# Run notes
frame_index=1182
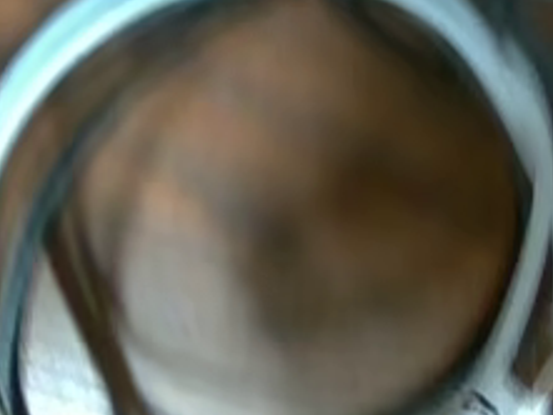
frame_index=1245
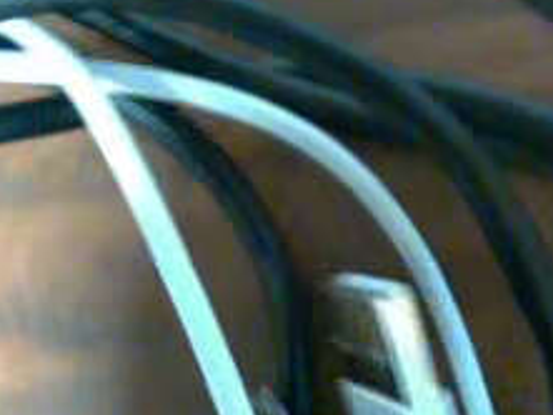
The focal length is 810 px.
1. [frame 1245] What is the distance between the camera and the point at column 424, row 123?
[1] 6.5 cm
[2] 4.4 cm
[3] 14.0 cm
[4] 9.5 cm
[4]
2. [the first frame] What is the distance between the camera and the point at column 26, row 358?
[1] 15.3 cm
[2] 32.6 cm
[1]
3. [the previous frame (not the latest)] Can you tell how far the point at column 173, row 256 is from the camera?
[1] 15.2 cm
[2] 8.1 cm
[1]
